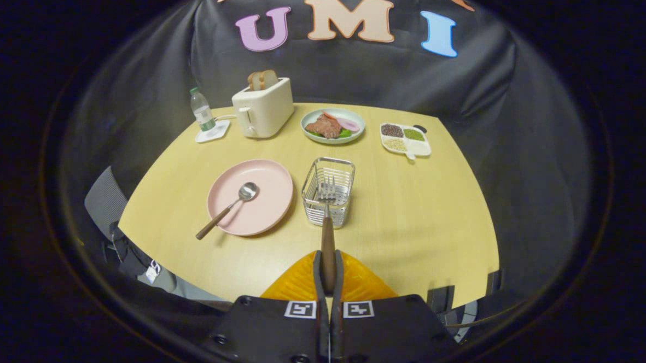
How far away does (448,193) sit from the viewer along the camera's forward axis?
38.3cm

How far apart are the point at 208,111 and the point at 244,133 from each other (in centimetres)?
19.7

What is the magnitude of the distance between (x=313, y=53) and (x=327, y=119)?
1.334ft

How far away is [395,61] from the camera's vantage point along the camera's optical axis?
54.1 centimetres

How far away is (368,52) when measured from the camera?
0.535 m

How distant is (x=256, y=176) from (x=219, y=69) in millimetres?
791

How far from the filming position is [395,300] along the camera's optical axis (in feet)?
0.200

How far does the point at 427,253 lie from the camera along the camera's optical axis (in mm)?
283

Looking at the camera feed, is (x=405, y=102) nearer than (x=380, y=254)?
No

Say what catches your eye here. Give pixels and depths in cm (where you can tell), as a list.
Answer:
- toaster (263,110): 45.1 cm
- divided tray (406,139): 50.5 cm
- wire cutlery holder (340,198)
- pink plate (267,206): 37.1 cm
- table (414,218): 34.3 cm
- fork (327,235)

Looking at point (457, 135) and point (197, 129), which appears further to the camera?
point (457, 135)

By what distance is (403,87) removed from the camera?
2.068ft

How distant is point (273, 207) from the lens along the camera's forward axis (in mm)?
368

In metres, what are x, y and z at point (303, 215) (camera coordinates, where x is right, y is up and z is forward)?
(-0.040, -0.080, 0.364)

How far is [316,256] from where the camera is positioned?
13.0 cm

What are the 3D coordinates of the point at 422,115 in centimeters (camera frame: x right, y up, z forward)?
(44.5, 34.9, 67.0)

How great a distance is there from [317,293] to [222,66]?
3.477ft

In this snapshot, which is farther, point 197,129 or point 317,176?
point 197,129
